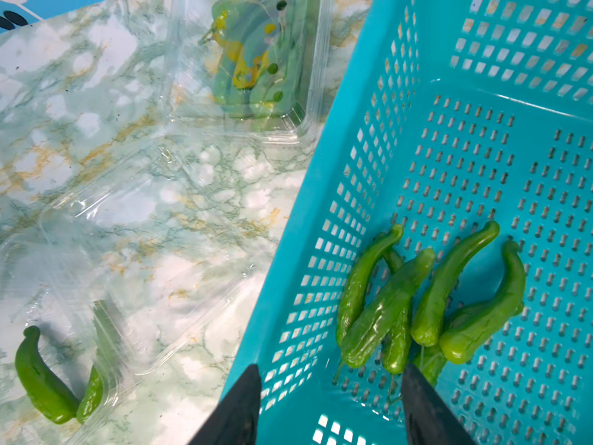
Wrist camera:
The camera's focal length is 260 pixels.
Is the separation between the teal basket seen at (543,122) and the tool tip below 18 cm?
nope
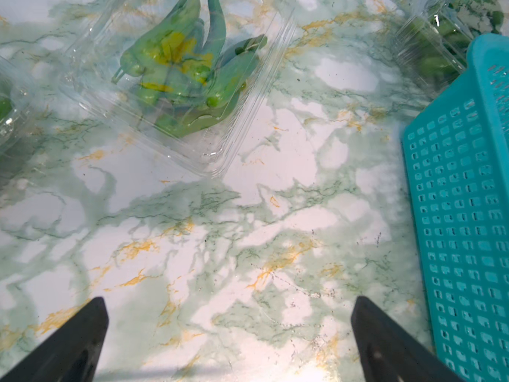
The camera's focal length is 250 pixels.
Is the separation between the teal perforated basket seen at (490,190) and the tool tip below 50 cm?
yep
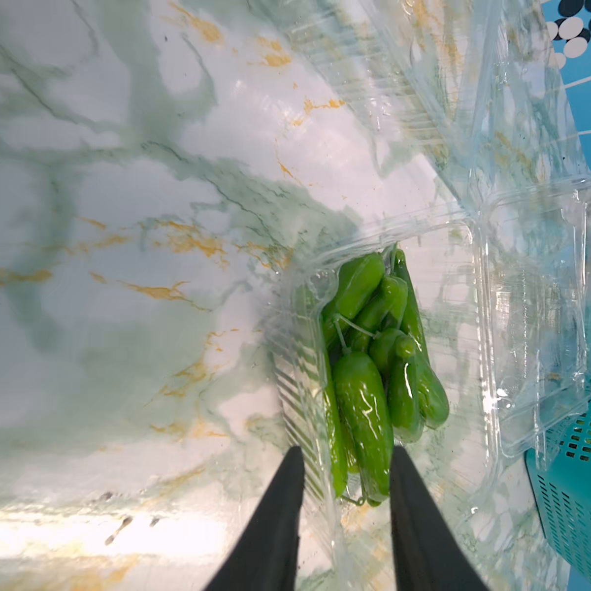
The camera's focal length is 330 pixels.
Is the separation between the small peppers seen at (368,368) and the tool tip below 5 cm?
nope
